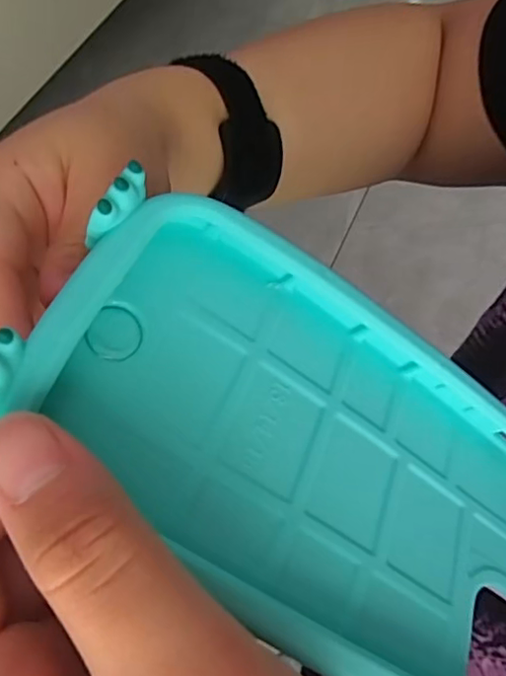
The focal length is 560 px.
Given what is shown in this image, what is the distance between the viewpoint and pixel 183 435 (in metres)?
0.118

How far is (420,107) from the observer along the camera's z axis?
1.024 ft

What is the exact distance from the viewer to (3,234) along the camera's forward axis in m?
0.133

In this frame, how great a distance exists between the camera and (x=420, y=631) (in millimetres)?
128

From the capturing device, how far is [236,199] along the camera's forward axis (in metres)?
0.252

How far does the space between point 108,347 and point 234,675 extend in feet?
0.221

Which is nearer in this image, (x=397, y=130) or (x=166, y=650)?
(x=166, y=650)

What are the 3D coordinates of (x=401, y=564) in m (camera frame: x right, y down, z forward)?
(0.031, 0.052, 0.134)

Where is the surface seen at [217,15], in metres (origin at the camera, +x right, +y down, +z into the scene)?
(-0.112, -0.759, 1.387)

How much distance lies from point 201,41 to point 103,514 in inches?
58.62

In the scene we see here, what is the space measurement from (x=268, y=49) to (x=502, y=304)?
15.7 centimetres

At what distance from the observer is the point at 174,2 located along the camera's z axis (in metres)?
1.333

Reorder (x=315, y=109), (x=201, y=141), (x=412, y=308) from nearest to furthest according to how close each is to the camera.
(x=201, y=141)
(x=315, y=109)
(x=412, y=308)

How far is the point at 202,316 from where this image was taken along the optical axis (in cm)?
12.9

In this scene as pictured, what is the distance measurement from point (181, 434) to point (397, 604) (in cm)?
6.1

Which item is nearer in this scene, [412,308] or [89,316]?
[89,316]

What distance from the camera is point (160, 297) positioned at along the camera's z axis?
0.125 meters

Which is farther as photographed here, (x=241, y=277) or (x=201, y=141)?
(x=201, y=141)

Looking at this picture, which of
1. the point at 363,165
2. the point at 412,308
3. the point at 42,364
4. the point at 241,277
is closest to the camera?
the point at 42,364

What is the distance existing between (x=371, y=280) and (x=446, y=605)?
0.870 meters

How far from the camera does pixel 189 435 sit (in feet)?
0.388

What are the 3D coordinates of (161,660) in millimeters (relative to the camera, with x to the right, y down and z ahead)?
(-13, 44, 72)
